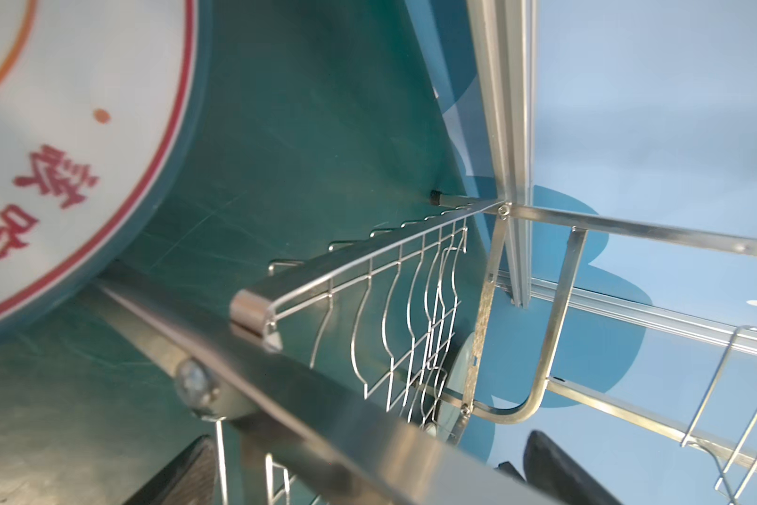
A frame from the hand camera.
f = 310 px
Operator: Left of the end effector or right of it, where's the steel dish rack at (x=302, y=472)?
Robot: Left.
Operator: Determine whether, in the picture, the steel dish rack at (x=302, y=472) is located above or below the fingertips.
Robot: Below.
